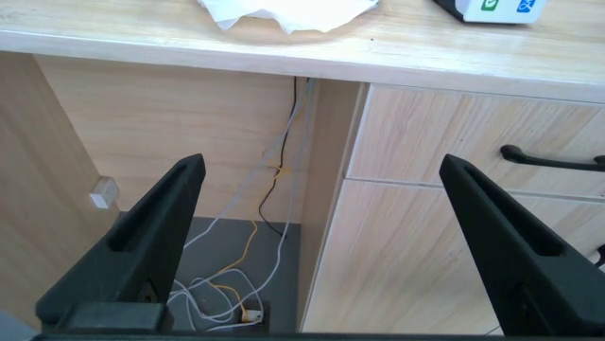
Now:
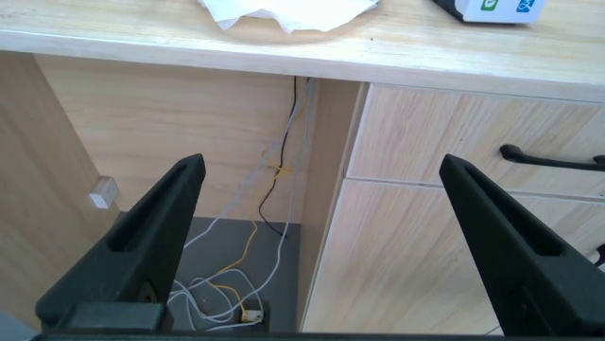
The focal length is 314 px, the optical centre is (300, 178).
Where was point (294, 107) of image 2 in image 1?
[294, 107]
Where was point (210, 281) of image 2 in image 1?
[210, 281]
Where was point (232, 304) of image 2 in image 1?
[232, 304]
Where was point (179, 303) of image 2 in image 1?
[179, 303]
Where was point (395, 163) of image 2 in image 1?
[395, 163]
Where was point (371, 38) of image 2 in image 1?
[372, 38]
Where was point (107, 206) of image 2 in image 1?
[107, 206]
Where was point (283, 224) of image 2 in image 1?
[283, 225]
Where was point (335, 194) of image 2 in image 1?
[335, 195]
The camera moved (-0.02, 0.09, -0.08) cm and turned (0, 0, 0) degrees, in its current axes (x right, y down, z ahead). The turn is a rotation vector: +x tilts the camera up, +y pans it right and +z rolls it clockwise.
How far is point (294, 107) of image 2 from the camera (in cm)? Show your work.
Match in image 1: (294, 107)
Lens distortion: small
Without the rotation = (294, 107) rotated by (0, 0, 0) degrees = (294, 107)
Parallax in x = 294 − 294 = 0 px, too small to triangulate
Depth ≈ 84.4 cm
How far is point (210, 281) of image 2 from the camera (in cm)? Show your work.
Match in image 1: (210, 281)
Lens distortion: small
Without the rotation = (210, 281) rotated by (0, 0, 0) degrees = (210, 281)
Parallax in x = 210 − 210 = 0 px, too small to triangulate
Depth ≈ 108.7 cm
